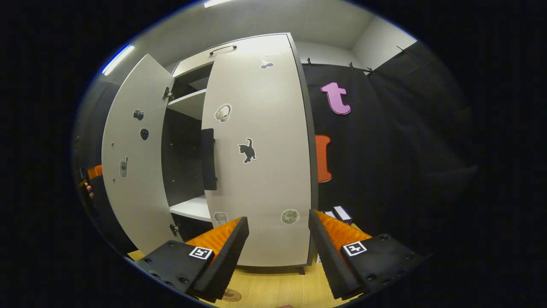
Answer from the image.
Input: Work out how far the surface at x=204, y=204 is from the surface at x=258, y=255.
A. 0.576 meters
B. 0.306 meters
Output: B
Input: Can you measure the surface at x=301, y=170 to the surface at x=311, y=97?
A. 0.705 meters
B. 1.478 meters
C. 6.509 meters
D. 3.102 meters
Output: A
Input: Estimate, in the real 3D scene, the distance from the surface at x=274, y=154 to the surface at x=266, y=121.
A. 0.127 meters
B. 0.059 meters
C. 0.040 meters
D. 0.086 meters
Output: D
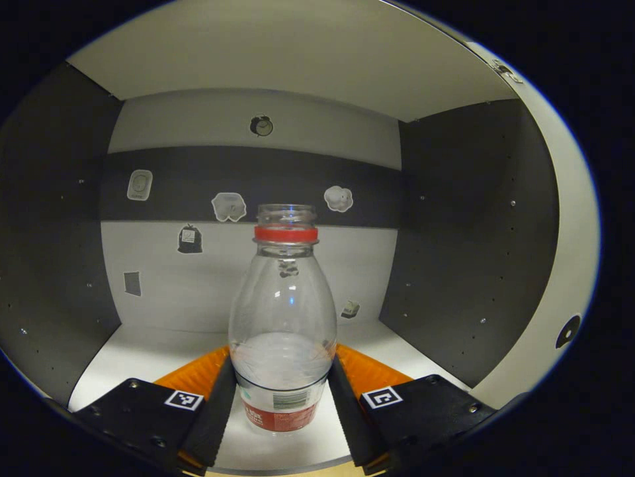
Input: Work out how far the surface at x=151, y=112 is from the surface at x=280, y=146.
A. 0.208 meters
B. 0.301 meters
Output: A
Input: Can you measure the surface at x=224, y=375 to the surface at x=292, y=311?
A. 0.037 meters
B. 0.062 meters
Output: B
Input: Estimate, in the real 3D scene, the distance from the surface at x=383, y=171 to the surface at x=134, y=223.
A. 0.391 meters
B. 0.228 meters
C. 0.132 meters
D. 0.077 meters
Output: A
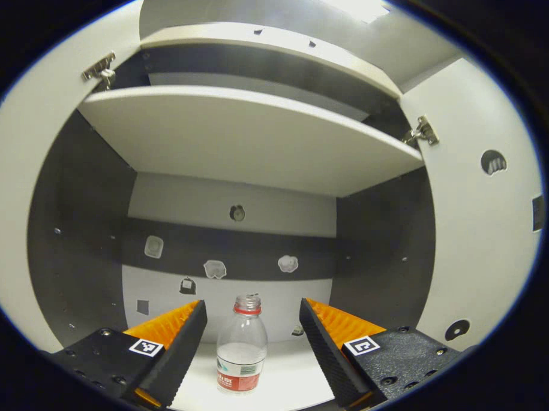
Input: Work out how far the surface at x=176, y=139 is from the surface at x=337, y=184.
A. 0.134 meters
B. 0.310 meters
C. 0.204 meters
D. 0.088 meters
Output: B
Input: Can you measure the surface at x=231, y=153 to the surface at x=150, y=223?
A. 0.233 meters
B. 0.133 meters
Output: A
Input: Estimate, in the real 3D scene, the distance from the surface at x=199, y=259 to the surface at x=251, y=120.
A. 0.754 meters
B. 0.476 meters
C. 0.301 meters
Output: C
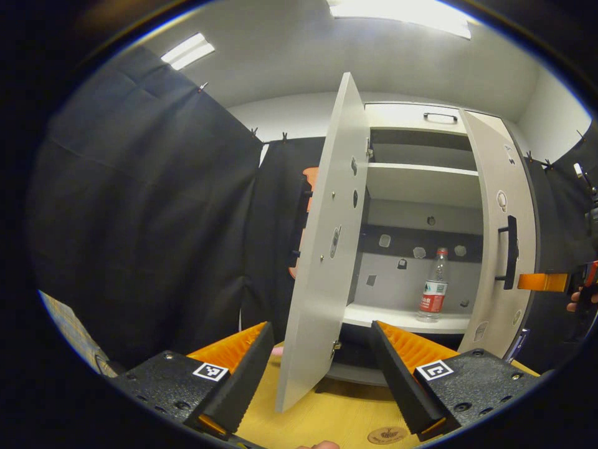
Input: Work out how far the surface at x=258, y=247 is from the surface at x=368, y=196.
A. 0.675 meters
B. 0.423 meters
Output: A
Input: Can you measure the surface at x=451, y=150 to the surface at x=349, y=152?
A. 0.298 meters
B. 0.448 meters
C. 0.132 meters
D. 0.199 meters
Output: B
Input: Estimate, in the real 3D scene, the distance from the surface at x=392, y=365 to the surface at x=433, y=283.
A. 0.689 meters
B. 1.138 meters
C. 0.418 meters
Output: C
